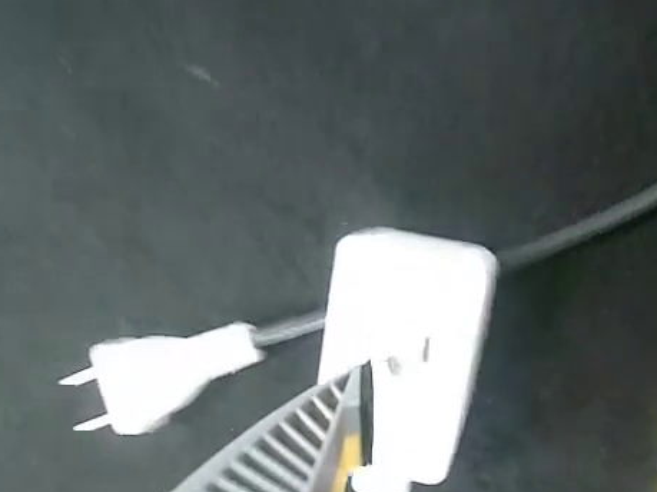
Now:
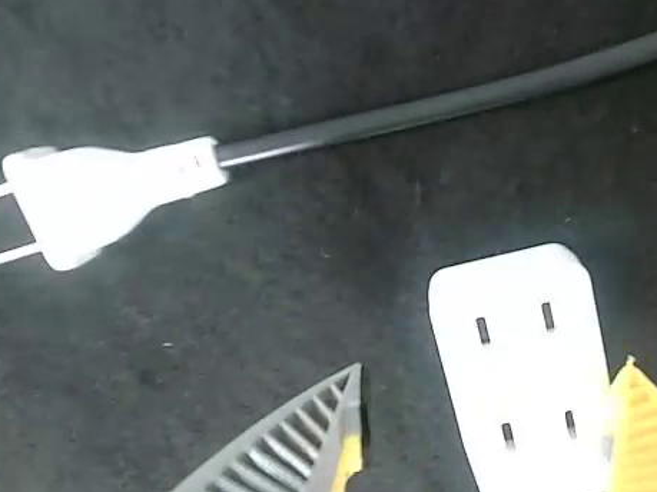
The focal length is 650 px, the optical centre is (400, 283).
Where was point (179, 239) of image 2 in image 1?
[222, 408]
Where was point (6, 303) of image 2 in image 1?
[85, 470]
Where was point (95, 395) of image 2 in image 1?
out of view
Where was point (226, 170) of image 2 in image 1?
[261, 350]
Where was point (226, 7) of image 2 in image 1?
[260, 216]
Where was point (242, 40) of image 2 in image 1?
[272, 240]
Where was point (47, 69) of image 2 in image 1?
[129, 273]
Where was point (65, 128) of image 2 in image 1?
[139, 318]
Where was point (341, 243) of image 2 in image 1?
hidden
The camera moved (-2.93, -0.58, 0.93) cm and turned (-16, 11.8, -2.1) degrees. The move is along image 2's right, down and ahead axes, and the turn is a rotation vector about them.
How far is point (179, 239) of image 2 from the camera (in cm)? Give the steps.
Same point in image 1: (222, 408)
Lens distortion: small
Without the rotation = (222, 408) rotated by (16, -11.8, 2.1) degrees = (69, 217)
Parallax in x = 69 − 179 = -110 px
Pixels from centre = 69 − 400 = -331 px
Depth = (focal length × move right − pixels from centre × move ahead) ÷ parallax = (650 × (-2.93) − (-331) × 0.93) ÷ (-110) = (-1904.5 − (-307.83)) ÷ (-110) = -1596.67 ÷ (-110) = 14.5 cm
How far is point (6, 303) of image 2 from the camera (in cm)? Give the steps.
Same point in image 1: (85, 470)
Lens distortion: small
Without the rotation = (85, 470) rotated by (16, -11.8, 2.1) degrees = (-88, 280)
Parallax in x = -88 − 6 = -94 px
Pixels from centre = -88 − 400 = -488 px
Depth = (focal length × move right − pixels from centre × move ahead) ÷ parallax = (650 × (-2.93) − (-488) × 0.93) ÷ (-94) = (-1904.5 − (-453.84)) ÷ (-94) = -1450.66 ÷ (-94) = 15.4 cm
